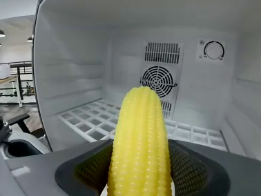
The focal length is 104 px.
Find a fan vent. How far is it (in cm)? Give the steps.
Pixel: (158, 78)
Edges: (146, 71), (171, 89)
Span in pixels = √((171 - 146)² + (89 - 71)²) = 31 px
Physical span ≈ 7.9 cm
Distance from the camera = focal length × physical span / span in pixels = 104 × 7.9 / 31 = 26.5 cm
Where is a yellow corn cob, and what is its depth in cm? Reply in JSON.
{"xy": [139, 171], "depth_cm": 6.2}
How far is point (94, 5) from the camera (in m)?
0.15
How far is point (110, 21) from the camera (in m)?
0.22
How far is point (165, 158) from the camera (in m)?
0.08
